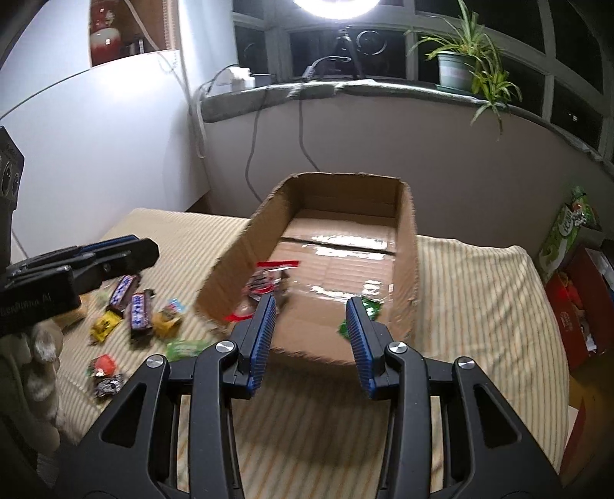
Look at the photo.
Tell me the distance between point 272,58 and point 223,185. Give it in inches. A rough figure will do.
About 34 in.

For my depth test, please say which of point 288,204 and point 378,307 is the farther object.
Point 288,204.

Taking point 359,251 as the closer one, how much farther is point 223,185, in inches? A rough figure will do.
About 17 in.

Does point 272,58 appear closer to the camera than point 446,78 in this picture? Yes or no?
No.

